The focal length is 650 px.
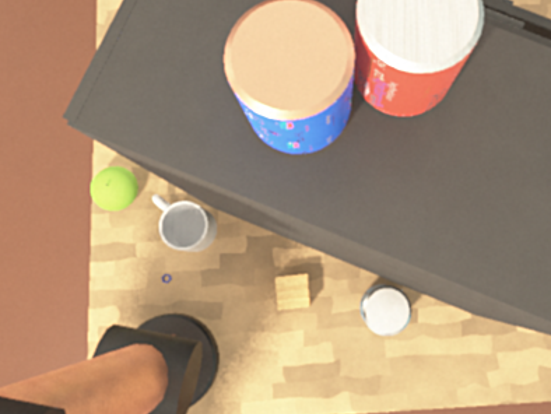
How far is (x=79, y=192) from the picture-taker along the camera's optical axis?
173.0 cm

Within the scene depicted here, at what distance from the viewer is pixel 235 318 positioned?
3.371 ft

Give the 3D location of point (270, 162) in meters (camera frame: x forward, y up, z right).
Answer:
(0.470, 0.032, -0.003)

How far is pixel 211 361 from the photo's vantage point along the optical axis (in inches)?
38.95

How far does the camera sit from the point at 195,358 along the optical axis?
34.64 inches

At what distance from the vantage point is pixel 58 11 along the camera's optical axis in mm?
1789

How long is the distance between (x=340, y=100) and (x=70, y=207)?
146.3 centimetres

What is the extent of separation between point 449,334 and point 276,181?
62.6 cm

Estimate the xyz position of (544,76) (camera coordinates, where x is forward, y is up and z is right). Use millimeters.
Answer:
(459, 96, 198)

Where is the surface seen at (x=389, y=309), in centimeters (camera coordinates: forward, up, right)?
(88.8, -13.8, 15.4)

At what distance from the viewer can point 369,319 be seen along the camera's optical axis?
88.9 cm

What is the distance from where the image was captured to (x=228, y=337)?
1.025 metres

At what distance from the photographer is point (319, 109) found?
36.2cm

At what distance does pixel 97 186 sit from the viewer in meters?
1.007

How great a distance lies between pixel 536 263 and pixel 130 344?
0.558 meters
